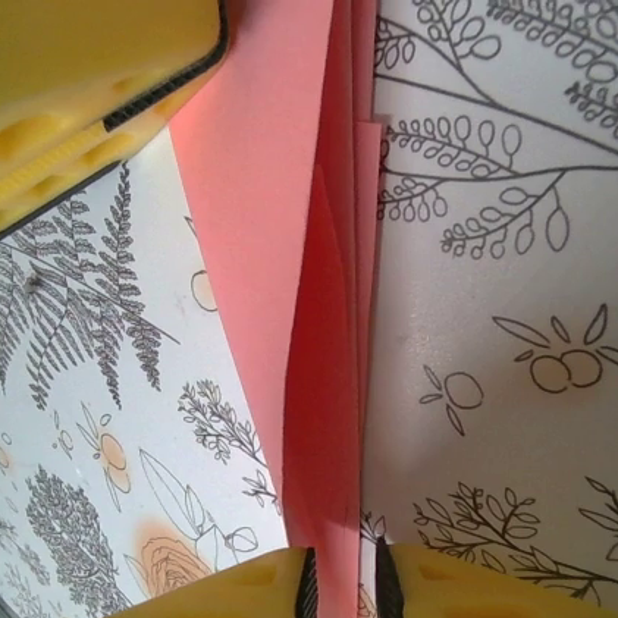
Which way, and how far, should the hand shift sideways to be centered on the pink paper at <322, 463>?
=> left by 0.004 m
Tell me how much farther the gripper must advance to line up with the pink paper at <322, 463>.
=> 0.012 m
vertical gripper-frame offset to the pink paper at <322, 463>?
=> up by 0.013 m
